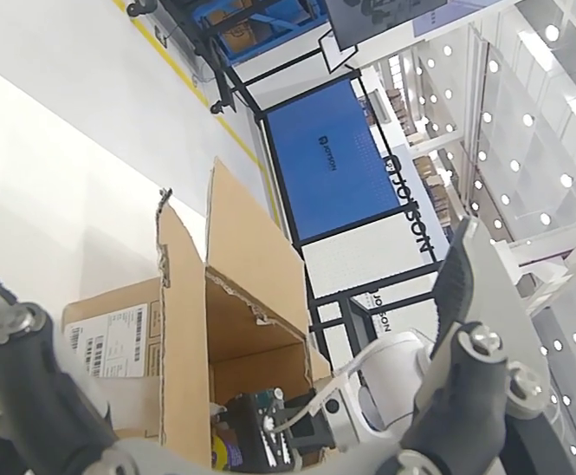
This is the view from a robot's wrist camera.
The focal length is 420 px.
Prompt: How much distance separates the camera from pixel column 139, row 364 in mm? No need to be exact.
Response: 323

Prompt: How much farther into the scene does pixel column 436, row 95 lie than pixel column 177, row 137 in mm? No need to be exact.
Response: 3750

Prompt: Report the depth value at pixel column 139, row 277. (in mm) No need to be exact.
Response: 538

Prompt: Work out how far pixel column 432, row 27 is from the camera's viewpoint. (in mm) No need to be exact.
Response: 3747

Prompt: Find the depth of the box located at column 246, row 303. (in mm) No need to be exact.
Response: 458

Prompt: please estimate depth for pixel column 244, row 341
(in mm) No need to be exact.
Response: 559

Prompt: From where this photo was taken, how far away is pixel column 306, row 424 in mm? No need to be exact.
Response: 423

